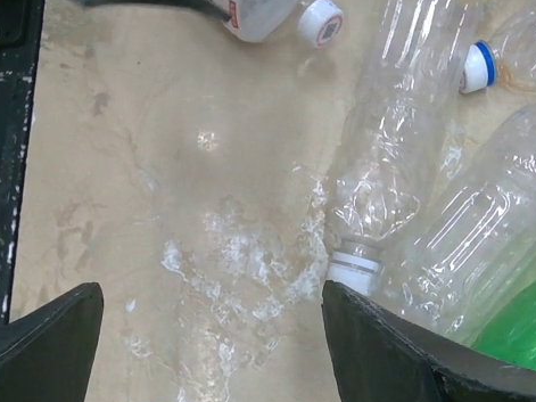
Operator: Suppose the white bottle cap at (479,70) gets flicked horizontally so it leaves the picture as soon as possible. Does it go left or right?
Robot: right
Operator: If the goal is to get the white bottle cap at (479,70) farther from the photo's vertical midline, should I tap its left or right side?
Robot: left
